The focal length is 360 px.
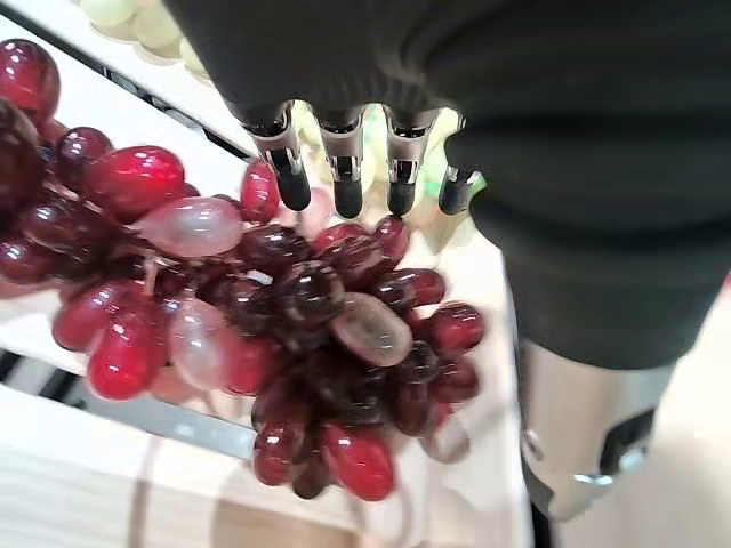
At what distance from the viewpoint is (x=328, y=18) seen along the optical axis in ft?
0.174

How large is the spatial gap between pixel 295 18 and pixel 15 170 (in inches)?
4.61

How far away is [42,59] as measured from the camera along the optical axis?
0.132 meters

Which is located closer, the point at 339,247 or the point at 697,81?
the point at 697,81

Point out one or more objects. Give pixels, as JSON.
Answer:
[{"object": "red grapes", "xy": [310, 309]}]

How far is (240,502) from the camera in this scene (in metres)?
0.136

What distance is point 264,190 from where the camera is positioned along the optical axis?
16.3 centimetres

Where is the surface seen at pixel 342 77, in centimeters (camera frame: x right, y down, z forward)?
(-0.6, -4.1, 6.7)

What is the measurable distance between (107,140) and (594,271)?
0.166 m

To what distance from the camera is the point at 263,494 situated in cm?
14.0

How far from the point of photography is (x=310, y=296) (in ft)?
0.384

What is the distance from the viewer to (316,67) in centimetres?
6.5

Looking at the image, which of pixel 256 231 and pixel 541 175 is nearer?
pixel 541 175

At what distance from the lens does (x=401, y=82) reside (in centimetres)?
6.6

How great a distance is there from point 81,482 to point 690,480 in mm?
282

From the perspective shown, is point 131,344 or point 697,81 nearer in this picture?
point 697,81

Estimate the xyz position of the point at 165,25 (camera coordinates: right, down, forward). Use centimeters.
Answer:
(-11.9, -15.4, 20.3)
